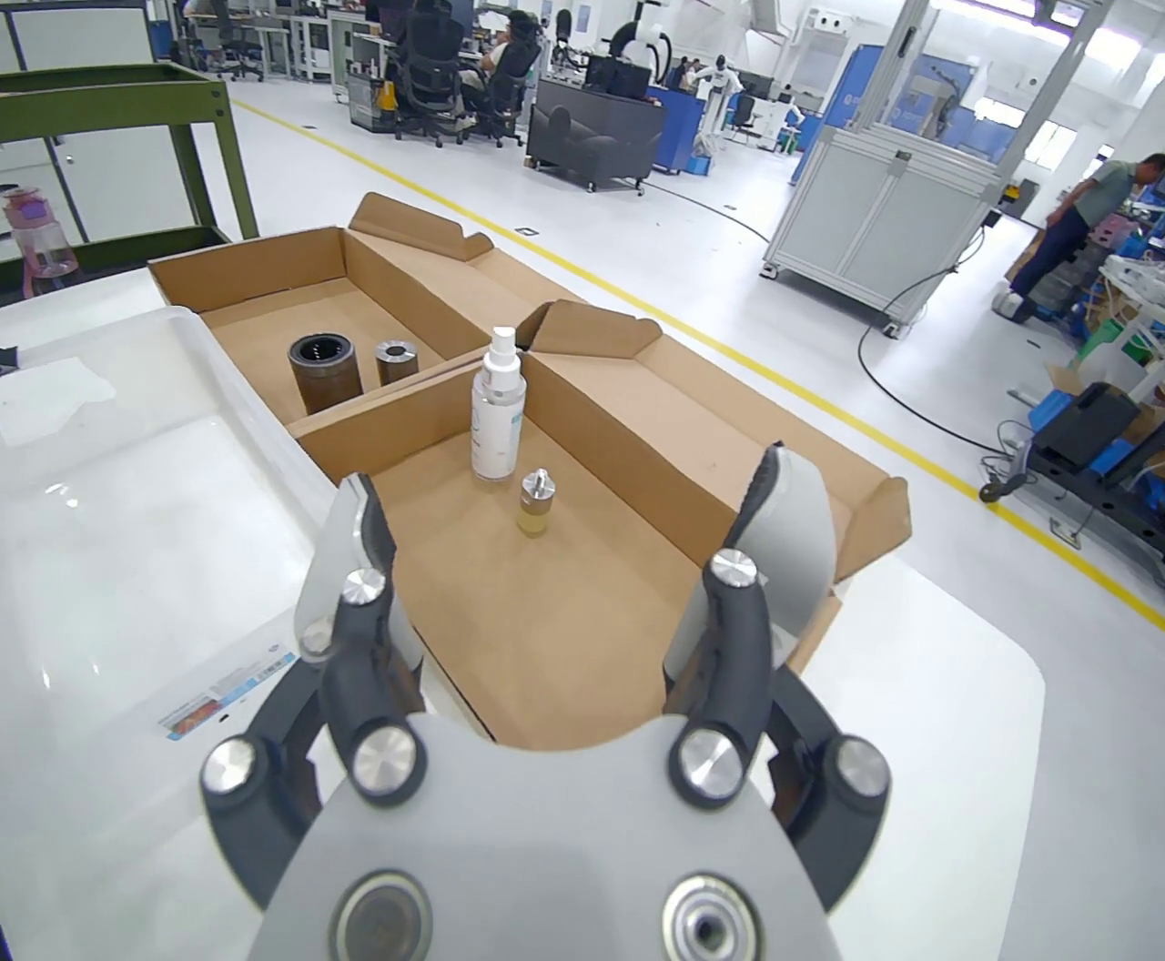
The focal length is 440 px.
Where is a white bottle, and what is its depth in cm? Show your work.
Pixel: (499, 385)
Endpoints: (472, 400), (524, 407)
Span in pixels = sqrt((524 - 472)**2 + (407 - 400)**2) = 52 px
True span ~ 3.8 cm
Depth = focal length * true span / span in pixels = 440 * 3.8 / 52 = 32.2 cm
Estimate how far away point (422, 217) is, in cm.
61.4
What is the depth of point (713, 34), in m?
5.29
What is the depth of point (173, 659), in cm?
25.8
